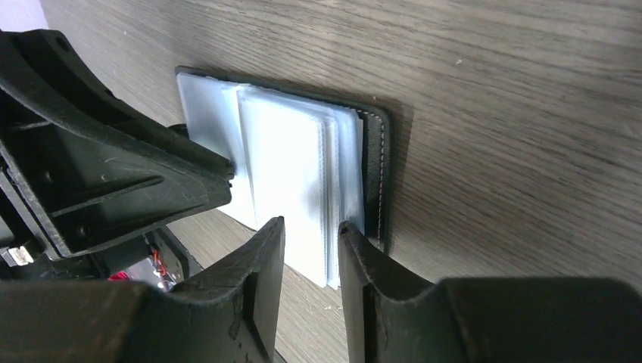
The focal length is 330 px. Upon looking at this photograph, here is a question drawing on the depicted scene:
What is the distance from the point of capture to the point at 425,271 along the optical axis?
0.14 metres

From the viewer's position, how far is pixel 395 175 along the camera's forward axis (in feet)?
0.42

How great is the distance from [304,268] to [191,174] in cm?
7.7

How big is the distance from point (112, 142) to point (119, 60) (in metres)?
0.19

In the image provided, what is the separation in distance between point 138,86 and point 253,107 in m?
0.19

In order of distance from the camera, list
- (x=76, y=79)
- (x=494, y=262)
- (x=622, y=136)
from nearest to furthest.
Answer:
(x=622, y=136), (x=494, y=262), (x=76, y=79)

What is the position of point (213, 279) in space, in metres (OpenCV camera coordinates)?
(-0.024, 0.022, 0.077)

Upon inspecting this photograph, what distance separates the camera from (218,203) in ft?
0.58

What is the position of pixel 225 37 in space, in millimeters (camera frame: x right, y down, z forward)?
(-47, -77, 169)

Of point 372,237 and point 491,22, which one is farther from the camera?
point 372,237

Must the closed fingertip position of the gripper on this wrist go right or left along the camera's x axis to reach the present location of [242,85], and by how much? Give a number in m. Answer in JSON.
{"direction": "left", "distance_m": 0.035}

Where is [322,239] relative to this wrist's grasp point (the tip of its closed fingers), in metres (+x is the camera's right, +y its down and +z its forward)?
(0.005, 0.007, 0.004)

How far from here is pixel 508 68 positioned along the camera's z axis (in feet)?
0.29

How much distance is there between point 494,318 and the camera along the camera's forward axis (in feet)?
0.10

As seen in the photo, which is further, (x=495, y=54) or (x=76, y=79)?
(x=76, y=79)

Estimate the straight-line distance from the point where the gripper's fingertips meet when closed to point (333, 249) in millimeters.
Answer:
17

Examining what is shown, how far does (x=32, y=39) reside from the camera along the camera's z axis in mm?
158

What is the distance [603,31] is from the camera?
0.236 feet

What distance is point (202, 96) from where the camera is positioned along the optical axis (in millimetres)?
191

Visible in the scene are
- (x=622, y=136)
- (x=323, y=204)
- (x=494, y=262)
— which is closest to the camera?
(x=622, y=136)

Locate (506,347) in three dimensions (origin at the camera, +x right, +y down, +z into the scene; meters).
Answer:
(0.017, 0.015, 0.030)

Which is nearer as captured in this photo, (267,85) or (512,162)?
(512,162)

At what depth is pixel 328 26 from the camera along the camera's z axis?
4.82 inches

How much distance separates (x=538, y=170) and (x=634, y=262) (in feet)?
0.10

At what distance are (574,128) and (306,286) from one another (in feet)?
0.54

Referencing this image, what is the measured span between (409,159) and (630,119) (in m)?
0.06

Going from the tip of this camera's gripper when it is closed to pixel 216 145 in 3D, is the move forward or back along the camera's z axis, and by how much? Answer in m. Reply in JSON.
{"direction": "forward", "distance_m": 0.050}
